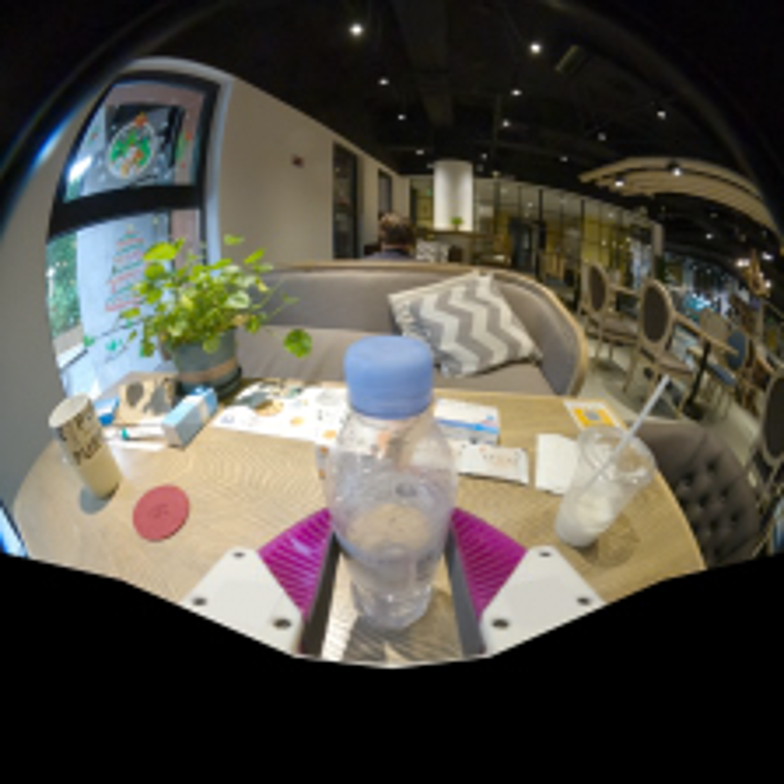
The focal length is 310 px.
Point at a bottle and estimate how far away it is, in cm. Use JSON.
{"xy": [390, 484], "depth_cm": 9.2}
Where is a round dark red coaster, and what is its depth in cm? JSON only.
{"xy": [159, 512], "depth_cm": 25.4}
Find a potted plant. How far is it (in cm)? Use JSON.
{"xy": [197, 309], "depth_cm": 40.8}
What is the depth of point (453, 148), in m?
3.83
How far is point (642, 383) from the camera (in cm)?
215.3
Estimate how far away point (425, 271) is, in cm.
131.8
